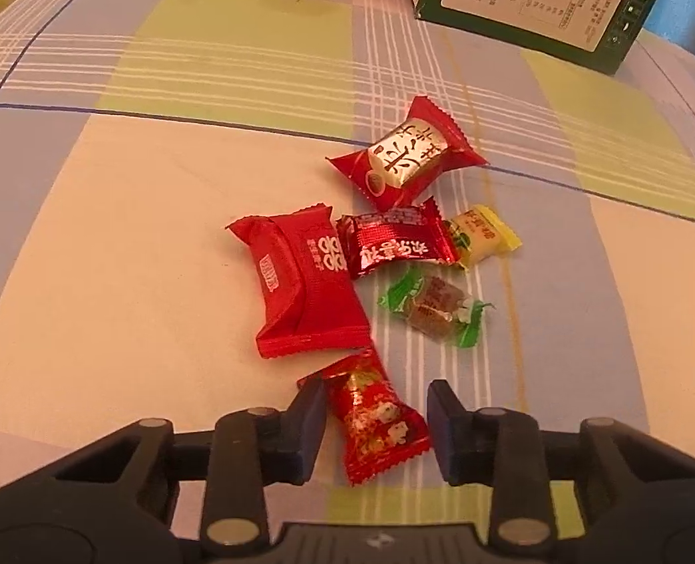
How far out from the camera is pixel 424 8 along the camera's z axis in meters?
0.36

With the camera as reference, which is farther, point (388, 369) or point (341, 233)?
point (341, 233)

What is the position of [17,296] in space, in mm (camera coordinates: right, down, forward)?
(-137, 7, 175)

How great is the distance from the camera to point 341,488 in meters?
0.16

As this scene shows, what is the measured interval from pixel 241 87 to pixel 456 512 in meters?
0.24

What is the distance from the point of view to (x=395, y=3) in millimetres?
373

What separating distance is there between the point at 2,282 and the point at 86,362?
58 millimetres

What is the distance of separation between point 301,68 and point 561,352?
0.731 ft

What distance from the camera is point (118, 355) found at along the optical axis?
0.566ft

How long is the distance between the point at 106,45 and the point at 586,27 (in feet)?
1.25

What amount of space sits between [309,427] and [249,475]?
0.123 feet

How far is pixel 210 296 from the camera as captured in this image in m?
0.19

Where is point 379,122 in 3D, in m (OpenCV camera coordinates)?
(0.017, -0.091, 0.275)

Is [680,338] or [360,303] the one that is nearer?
[360,303]

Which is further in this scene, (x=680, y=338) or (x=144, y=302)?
(x=680, y=338)

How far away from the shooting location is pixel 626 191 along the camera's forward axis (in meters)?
0.29

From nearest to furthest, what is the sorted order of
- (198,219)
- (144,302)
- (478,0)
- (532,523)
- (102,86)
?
1. (532,523)
2. (144,302)
3. (198,219)
4. (102,86)
5. (478,0)

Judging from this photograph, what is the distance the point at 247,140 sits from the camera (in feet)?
0.81

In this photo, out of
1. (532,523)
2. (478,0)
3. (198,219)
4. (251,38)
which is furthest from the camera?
(478,0)

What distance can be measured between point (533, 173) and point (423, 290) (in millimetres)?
132

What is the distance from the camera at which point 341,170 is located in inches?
9.20

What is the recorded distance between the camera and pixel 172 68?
0.27m

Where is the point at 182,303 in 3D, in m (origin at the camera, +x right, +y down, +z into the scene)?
(-0.065, 0.009, 0.190)
